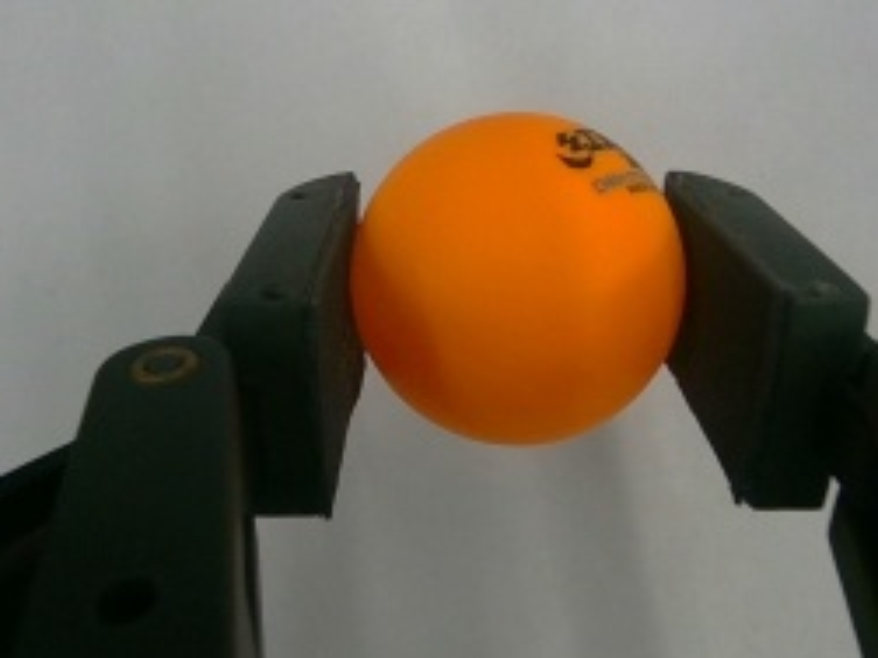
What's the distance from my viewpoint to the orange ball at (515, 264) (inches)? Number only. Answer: 3.5
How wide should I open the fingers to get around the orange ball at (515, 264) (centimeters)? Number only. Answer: 4.3
